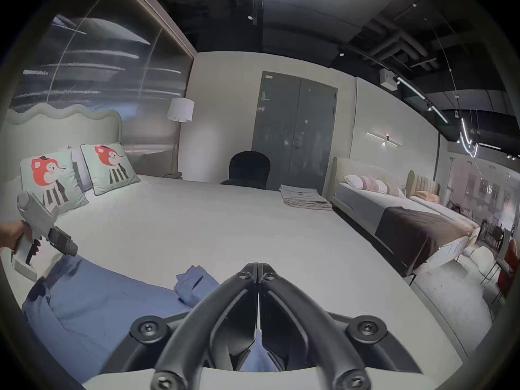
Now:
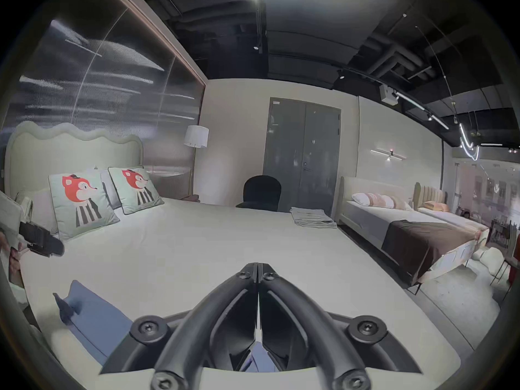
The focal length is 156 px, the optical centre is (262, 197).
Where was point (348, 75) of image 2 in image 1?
[348, 53]
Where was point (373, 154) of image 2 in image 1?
[368, 137]
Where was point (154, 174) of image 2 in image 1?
[134, 151]
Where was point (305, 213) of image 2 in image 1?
[296, 192]
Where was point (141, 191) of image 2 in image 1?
[114, 168]
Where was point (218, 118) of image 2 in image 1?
[206, 92]
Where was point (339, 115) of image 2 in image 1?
[335, 93]
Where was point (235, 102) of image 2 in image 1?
[224, 76]
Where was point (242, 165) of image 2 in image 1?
[230, 141]
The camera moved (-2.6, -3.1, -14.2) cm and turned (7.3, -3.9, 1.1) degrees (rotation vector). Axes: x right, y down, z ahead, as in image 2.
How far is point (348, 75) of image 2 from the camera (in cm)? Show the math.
Match in image 1: (348, 53)
Lens distortion: too large to triangulate
Estimated depth ≈ 242.7 cm
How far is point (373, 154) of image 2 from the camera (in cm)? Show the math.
Match in image 1: (368, 137)
Lens distortion: too large to triangulate
Estimated depth ≈ 266.9 cm
